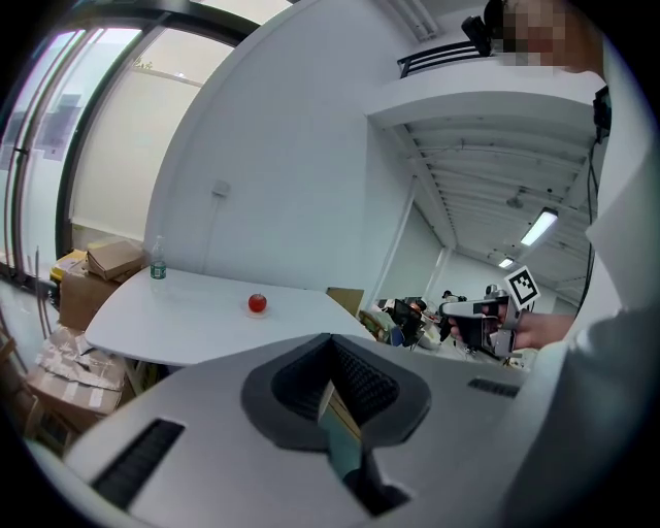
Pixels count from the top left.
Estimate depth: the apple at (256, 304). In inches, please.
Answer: About 23.9 inches.
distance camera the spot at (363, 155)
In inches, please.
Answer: The depth is 49.2 inches.
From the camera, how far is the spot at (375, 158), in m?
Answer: 1.360 meters from the camera.
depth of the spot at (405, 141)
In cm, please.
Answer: It's about 141.6 centimeters away.
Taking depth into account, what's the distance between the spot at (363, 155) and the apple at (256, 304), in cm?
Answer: The distance is about 146.9 centimeters.
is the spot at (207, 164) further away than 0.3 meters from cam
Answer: Yes.
